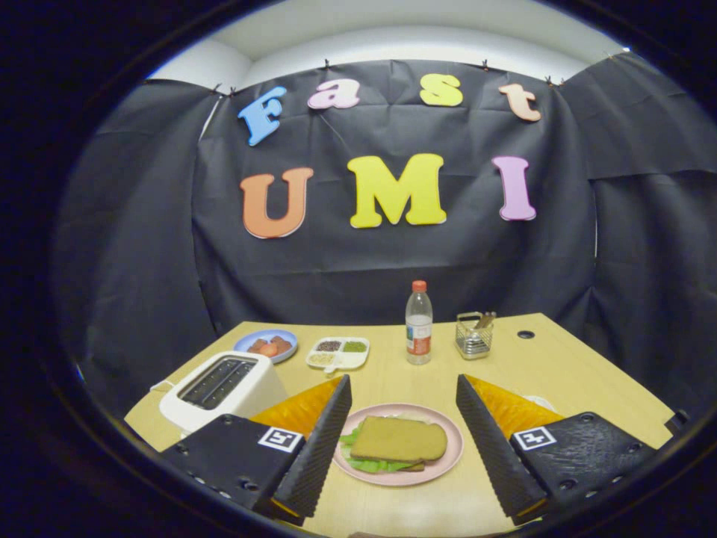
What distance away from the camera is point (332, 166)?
870mm

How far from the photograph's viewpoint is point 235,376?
0.922ft

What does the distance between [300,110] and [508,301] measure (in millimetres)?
1346

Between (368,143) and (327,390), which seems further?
(368,143)

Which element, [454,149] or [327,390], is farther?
[454,149]

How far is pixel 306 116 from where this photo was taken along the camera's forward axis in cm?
83.8

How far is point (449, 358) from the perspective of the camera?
546 millimetres

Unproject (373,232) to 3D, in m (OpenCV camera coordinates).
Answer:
(0.051, -0.158, 0.893)

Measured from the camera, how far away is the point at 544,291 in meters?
0.79

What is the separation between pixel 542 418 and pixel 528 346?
0.63 m

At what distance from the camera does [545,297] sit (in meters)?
0.79

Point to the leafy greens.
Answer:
[375, 464]

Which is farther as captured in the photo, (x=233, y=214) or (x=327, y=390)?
(x=233, y=214)

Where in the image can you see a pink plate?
(449,455)

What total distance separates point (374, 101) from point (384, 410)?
3.895ft

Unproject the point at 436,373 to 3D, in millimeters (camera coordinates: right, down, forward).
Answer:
(169, 279, 487)

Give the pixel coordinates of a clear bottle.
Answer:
[418, 323]

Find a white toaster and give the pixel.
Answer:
(222, 387)

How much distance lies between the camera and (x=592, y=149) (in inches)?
20.17

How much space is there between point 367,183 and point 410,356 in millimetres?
705

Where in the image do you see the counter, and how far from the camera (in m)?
[569, 373], 0.339 m

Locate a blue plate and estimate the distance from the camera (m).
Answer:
[267, 344], 0.638 m

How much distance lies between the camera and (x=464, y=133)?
2.485 feet
